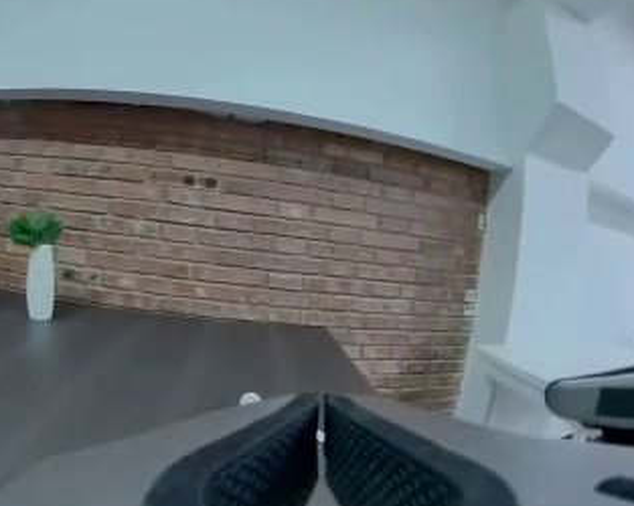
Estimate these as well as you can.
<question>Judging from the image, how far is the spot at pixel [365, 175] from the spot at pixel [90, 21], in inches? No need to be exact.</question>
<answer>42 in</answer>
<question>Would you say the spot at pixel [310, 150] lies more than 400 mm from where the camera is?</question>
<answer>Yes</answer>
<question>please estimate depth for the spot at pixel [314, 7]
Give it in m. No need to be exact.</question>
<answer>0.85 m</answer>
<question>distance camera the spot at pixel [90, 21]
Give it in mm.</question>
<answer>704 mm</answer>
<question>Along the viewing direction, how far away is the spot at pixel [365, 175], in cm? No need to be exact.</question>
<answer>105 cm</answer>
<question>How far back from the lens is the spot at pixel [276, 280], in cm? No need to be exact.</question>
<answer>101 cm</answer>
